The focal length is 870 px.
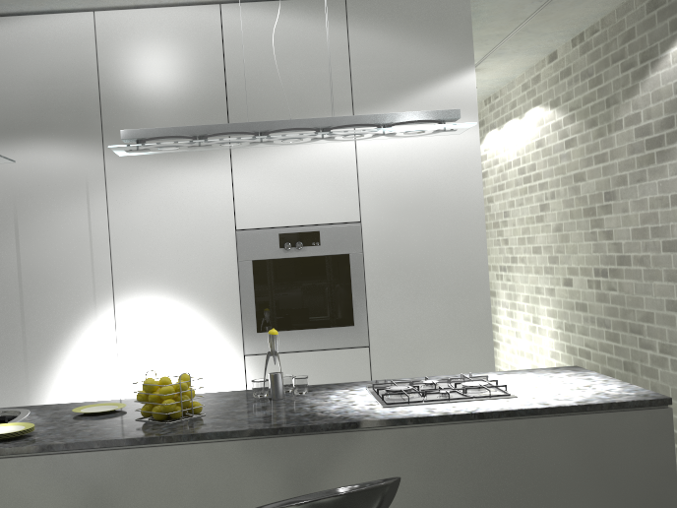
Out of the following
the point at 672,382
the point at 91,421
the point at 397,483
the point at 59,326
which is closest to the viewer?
the point at 397,483

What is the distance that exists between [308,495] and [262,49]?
2890mm

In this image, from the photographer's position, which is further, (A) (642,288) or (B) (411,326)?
(A) (642,288)

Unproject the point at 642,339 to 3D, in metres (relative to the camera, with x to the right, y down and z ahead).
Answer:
(1.91, 0.54, 5.64)

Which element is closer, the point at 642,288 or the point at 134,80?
the point at 134,80

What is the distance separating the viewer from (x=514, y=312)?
8.37m

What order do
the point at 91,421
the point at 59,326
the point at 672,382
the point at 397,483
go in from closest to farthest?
the point at 397,483 < the point at 91,421 < the point at 59,326 < the point at 672,382

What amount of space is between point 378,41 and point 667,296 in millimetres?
2263

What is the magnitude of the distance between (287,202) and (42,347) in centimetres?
157

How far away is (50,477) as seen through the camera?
9.44ft

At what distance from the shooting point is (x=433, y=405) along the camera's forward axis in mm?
3197

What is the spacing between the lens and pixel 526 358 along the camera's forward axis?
26.5 feet

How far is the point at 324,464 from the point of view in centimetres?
297

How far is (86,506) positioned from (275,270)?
7.07 ft

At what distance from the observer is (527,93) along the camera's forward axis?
7539mm

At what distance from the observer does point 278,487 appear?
295 cm

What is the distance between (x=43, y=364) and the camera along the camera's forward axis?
473 cm

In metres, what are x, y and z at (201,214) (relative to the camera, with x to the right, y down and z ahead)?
(-0.76, -0.22, 4.81)

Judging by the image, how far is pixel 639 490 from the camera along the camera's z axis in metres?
3.07

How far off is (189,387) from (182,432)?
1.14 ft

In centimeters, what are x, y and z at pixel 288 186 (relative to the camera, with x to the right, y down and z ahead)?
(-28, -38, 486)

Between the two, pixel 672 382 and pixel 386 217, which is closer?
pixel 386 217

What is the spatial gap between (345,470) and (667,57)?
3.34m
